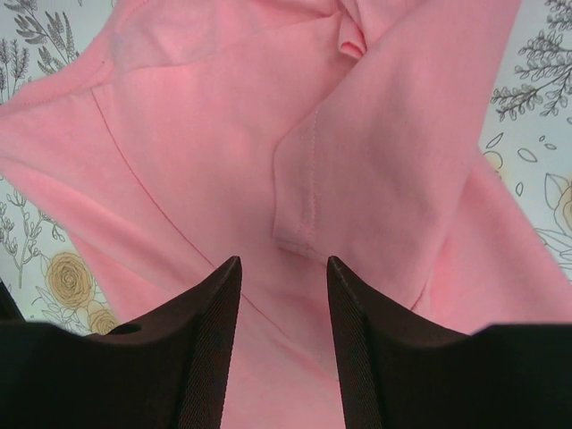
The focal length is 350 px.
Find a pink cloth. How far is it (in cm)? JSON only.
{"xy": [282, 134], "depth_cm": 17.7}
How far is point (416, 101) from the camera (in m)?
0.137
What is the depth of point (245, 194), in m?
0.186
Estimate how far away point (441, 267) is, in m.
0.163
